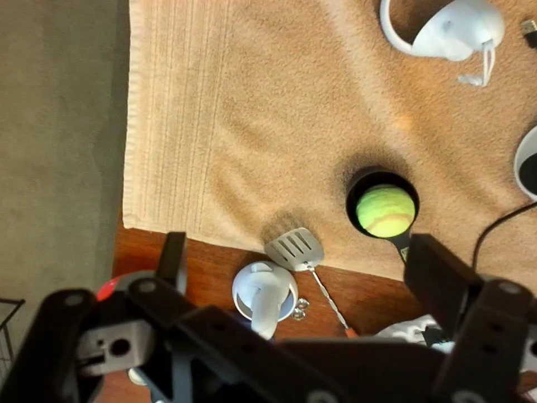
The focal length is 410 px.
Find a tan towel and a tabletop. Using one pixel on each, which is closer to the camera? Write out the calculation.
Tan towel: pixel (276, 122), depth ≈ 48.9 cm
Tabletop: pixel (215, 269), depth ≈ 59.2 cm
Compare the depths: 48.9 < 59.2
Answer: tan towel
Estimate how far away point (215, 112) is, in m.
0.493
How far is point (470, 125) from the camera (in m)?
0.464
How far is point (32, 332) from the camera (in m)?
0.095
